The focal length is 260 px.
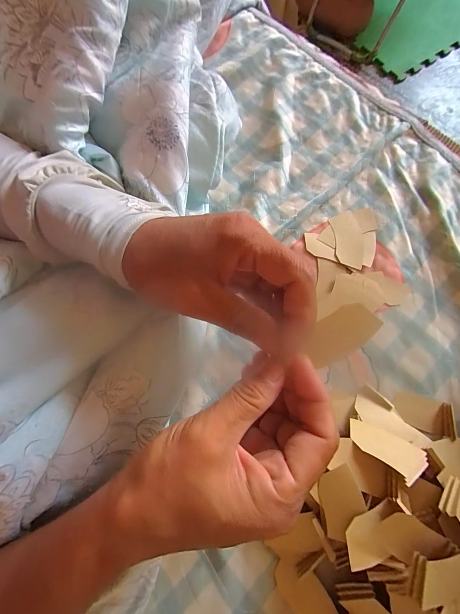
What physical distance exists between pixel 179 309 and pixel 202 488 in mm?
88

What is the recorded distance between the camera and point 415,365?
0.726 ft

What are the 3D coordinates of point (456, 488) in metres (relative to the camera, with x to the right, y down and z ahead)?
(0.141, 0.113, 0.163)

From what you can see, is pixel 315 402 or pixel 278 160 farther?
pixel 278 160

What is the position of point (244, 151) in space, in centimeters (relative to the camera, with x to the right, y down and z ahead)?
(1.6, -17.2, 28.7)

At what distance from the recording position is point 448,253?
0.24m

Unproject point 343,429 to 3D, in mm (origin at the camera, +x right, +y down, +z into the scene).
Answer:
(86, 92, 196)

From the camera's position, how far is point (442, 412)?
20.9 centimetres

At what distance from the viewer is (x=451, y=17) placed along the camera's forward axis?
0.79m

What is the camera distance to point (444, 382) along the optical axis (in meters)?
0.22

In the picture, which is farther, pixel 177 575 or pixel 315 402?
pixel 177 575

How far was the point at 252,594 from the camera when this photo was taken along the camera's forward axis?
0.18 m

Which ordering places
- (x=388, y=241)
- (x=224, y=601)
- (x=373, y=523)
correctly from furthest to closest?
(x=388, y=241) > (x=224, y=601) > (x=373, y=523)

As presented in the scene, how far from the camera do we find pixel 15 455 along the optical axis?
15.0 cm

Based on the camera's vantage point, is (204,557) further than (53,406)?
Yes

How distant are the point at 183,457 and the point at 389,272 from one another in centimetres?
23.4

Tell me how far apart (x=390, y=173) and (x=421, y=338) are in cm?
17.3

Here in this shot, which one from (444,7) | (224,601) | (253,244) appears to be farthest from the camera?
(444,7)

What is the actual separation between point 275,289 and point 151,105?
0.18 meters

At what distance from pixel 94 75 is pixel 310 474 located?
0.978ft

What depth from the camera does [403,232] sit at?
254mm

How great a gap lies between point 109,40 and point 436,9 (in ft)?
3.87

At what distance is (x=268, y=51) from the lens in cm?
30.5
